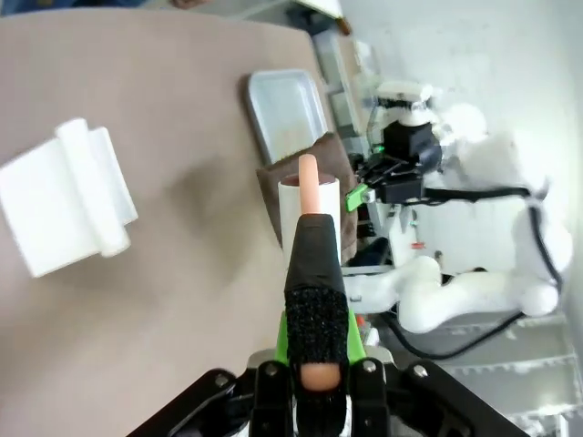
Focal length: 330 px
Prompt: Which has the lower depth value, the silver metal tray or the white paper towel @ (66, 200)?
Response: white paper towel

